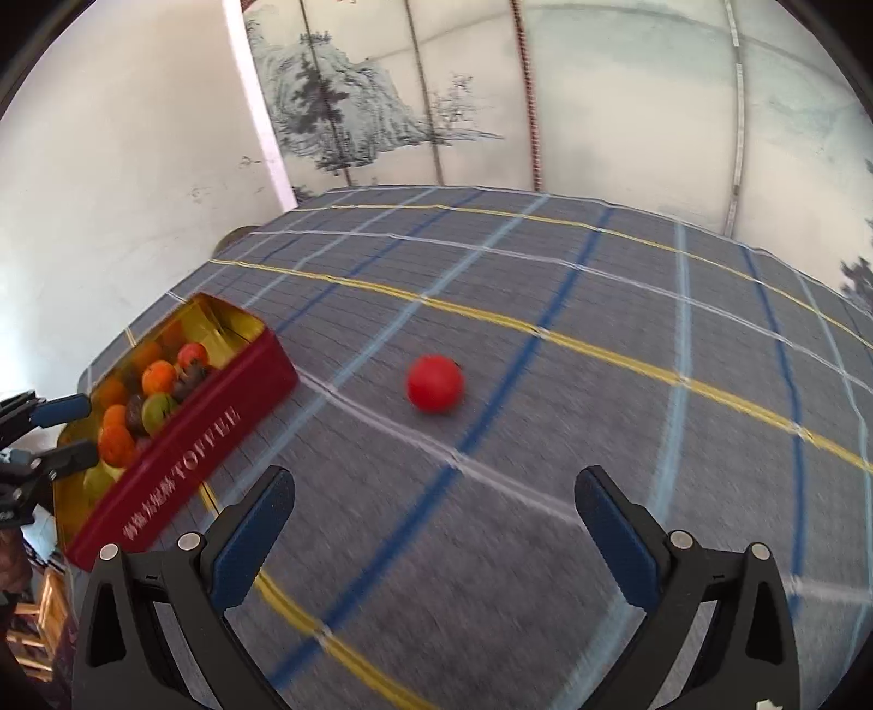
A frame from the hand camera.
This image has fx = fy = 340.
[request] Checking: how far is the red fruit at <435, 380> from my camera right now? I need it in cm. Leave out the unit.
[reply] 17.8
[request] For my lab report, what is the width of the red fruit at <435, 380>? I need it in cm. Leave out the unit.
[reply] 3.0
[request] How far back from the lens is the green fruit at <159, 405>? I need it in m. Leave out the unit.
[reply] 0.191
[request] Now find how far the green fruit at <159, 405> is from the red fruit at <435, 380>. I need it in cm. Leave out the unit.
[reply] 21.2
